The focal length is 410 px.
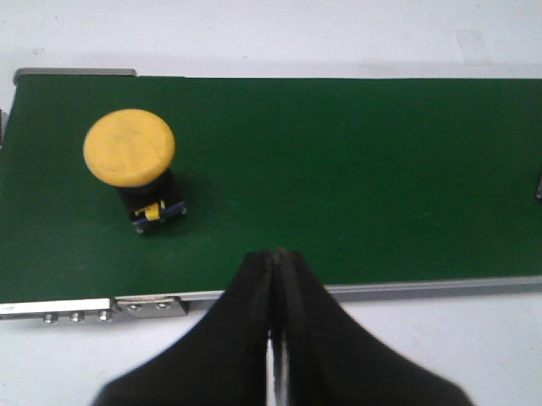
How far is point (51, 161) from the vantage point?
10.02 inches

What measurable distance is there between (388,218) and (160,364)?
0.214m

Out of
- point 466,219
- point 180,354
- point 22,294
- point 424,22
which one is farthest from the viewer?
point 424,22

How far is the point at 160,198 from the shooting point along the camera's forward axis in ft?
0.743

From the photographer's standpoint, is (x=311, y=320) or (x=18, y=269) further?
(x=18, y=269)

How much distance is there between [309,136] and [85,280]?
16.0 cm

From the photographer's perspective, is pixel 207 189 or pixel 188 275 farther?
pixel 207 189

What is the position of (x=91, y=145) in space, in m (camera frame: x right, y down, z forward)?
(-0.082, -0.018, 0.191)

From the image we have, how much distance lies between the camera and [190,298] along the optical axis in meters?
0.240

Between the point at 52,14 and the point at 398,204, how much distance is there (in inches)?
13.71

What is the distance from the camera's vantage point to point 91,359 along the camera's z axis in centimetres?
27.4

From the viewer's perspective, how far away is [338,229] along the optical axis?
0.253 m

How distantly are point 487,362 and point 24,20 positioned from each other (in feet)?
1.547

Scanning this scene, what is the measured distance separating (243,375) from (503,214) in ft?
0.834

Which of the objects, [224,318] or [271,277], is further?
[271,277]

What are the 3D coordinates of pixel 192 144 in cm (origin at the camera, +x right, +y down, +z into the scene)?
(-5.1, -2.6, 26.8)

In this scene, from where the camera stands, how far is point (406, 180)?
0.887 feet

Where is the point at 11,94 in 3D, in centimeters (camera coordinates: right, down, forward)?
(-21.5, -7.4, 34.6)

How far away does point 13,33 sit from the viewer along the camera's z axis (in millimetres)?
371

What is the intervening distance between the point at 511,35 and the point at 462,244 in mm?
283

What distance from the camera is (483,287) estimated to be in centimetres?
31.9

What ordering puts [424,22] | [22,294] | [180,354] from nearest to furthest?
[180,354] < [22,294] < [424,22]

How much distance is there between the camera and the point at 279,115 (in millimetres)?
282
